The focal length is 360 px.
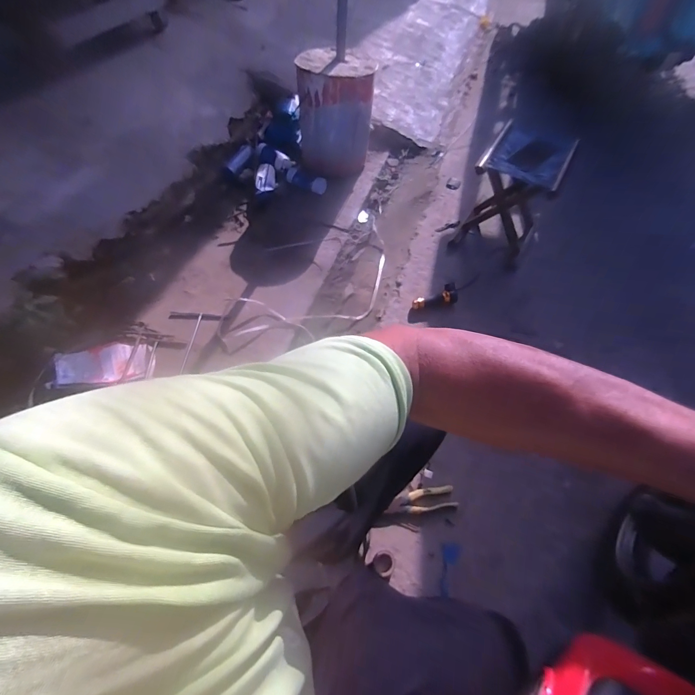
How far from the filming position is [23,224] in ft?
3.055

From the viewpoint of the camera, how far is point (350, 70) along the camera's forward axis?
120.0cm

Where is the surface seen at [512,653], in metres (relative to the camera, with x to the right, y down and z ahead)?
(0.254, 0.471, 0.552)

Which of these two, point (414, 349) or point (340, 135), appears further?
point (340, 135)

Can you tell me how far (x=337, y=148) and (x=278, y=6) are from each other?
119.1 cm

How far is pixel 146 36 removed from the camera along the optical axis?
1.526m

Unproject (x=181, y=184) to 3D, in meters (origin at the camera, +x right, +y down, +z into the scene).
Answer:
(-0.588, -0.576, 1.267)

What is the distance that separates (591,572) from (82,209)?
4.936ft

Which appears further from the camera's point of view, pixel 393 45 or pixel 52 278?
pixel 393 45

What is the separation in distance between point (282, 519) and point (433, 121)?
195.7 centimetres

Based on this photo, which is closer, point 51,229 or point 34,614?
point 34,614

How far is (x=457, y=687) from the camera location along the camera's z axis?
492 mm

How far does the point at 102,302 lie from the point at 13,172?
404 mm

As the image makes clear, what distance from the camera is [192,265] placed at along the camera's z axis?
115.3cm

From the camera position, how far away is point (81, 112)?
1158mm

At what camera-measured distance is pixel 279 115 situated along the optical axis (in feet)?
4.873

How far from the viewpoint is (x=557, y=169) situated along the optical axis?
1.073 meters

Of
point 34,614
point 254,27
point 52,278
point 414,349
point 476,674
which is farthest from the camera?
point 254,27

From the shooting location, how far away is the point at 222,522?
0.144 m

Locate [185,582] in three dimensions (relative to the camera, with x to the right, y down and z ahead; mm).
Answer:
(-58, 85, 129)

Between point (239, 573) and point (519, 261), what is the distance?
53.43 inches

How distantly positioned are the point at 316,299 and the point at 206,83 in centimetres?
109.5

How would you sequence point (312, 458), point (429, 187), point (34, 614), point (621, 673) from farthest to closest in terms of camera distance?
point (429, 187)
point (621, 673)
point (312, 458)
point (34, 614)
